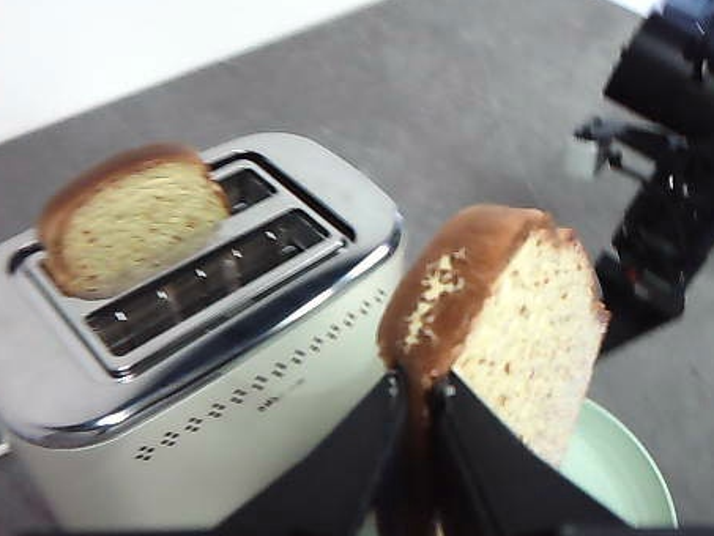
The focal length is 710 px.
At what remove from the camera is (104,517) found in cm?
41.2

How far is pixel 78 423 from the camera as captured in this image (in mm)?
355

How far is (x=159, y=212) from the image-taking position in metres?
0.428

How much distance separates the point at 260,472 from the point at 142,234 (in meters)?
0.169

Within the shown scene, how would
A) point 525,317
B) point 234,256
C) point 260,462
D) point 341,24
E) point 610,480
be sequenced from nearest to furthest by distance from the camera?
point 525,317 → point 234,256 → point 260,462 → point 610,480 → point 341,24

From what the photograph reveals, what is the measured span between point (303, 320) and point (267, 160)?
0.134 m

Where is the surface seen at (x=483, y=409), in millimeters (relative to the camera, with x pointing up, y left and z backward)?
(-22, -20, -110)

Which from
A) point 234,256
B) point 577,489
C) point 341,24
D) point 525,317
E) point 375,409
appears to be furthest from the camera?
point 341,24

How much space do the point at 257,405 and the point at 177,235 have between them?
0.370 ft

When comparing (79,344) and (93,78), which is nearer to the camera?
(79,344)

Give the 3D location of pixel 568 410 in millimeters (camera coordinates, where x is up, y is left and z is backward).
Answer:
(-38, -56, -186)

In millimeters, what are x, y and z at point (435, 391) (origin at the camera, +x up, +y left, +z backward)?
(-21, -13, -118)

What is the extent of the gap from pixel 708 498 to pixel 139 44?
28.50 inches

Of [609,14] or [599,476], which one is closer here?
[599,476]

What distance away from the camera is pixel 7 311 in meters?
0.401

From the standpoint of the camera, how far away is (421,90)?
869 millimetres

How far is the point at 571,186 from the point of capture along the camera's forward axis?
0.748 metres

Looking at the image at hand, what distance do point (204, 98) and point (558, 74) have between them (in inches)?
17.39

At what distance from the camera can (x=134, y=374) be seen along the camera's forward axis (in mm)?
371

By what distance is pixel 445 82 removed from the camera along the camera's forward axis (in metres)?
0.881

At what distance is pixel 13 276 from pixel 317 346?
0.171 m

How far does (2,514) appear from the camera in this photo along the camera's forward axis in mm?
513

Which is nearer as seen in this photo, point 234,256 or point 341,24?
point 234,256
